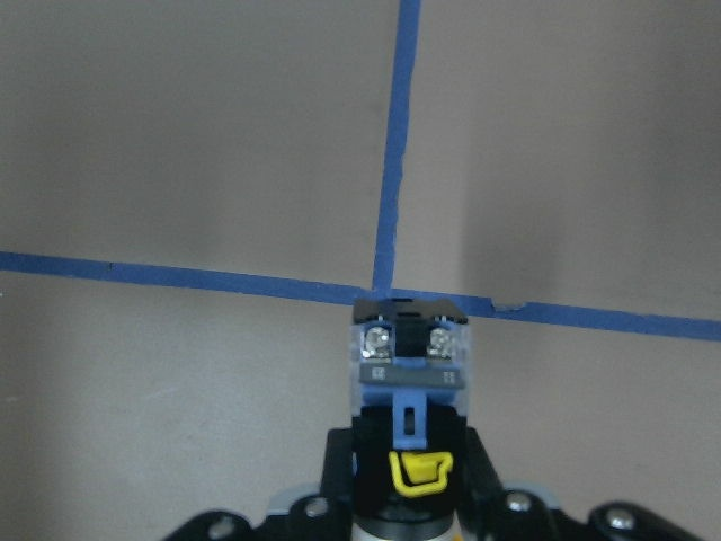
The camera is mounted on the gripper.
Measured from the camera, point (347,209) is 26 cm away.
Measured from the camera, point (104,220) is 27 cm away.
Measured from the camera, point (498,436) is 26 cm away.
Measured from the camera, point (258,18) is 25 cm away.
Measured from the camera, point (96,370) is 27 cm away.
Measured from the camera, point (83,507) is 28 cm away.
